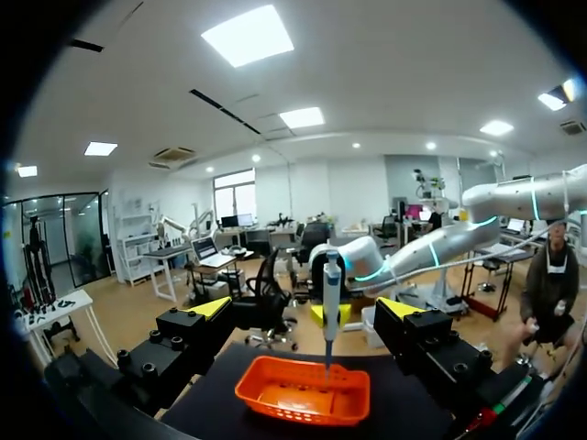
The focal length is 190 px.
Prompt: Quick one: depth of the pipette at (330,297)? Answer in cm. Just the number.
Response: 28.3

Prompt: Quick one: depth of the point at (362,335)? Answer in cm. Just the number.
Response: 161.7

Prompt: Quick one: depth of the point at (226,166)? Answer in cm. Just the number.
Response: 464.6

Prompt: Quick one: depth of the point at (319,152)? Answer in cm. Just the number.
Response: 449.6

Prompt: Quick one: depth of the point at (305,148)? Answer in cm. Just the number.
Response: 403.5

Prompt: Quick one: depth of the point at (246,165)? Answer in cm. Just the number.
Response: 491.3

